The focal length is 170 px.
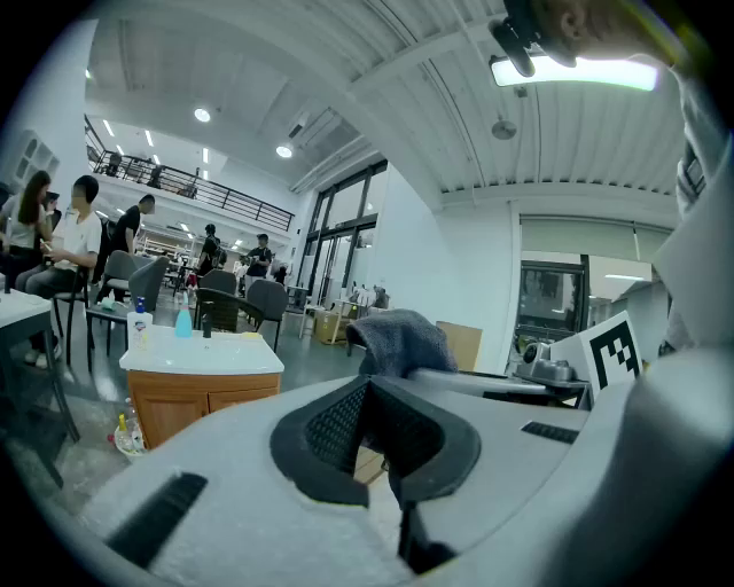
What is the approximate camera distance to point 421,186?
205.0cm

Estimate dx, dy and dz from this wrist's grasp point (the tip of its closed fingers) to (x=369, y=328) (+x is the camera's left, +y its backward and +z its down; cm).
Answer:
(0.5, -2.2, -2.4)

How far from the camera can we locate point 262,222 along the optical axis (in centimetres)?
521.5

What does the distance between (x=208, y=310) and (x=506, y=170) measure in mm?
3008

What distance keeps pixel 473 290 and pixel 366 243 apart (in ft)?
8.45

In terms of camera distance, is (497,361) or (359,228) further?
(359,228)

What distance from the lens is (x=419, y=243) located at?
2.68 metres

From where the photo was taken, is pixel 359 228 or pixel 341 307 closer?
pixel 341 307

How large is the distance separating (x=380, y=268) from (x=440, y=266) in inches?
44.76

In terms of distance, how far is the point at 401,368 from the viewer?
12.4cm

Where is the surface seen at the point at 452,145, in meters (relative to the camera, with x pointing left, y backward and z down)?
(-0.959, -1.467, -1.624)

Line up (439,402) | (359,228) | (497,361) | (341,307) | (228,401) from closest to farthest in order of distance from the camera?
1. (439,402)
2. (228,401)
3. (497,361)
4. (341,307)
5. (359,228)

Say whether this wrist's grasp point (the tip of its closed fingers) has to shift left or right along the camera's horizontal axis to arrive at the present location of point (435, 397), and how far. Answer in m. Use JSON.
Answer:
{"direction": "right", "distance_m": 0.029}

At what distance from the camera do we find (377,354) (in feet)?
0.40

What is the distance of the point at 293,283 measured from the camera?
5470 mm

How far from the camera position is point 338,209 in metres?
4.87

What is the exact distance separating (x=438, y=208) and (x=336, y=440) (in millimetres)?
2962

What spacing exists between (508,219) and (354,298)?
7.702 ft

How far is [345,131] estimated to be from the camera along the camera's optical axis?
3.53m

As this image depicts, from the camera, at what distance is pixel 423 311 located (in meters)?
2.46

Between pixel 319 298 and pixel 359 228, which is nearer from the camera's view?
pixel 359 228

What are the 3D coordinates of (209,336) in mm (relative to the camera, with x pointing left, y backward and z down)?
(771, -664, 226)

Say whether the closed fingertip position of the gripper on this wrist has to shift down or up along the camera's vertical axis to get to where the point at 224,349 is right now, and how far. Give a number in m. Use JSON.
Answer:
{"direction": "down", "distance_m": 0.208}

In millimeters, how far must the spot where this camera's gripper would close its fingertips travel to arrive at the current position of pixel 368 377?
12

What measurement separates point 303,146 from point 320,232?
270.0 centimetres

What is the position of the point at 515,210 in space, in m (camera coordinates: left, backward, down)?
(-1.941, -1.716, -1.046)

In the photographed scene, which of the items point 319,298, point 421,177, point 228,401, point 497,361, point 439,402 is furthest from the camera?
point 319,298
